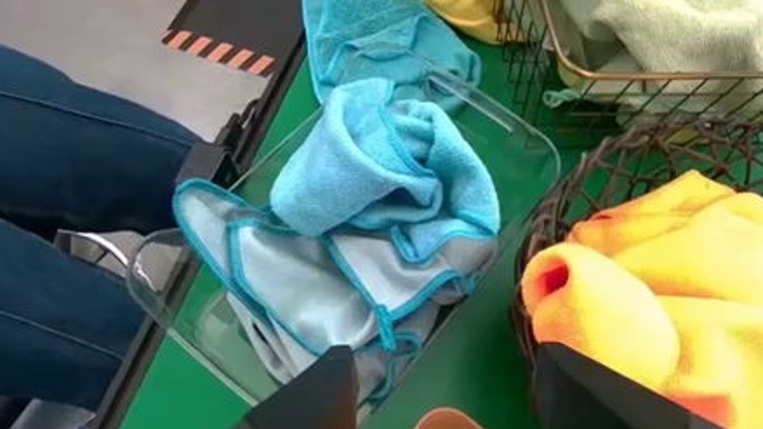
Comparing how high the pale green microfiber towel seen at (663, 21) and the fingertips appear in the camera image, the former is higher.
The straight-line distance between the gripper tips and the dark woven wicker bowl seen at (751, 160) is 16.3 inches.
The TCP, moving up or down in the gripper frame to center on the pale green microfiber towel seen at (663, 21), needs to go 3.6 inches up.
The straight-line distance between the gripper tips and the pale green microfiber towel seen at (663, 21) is 16.2 inches.
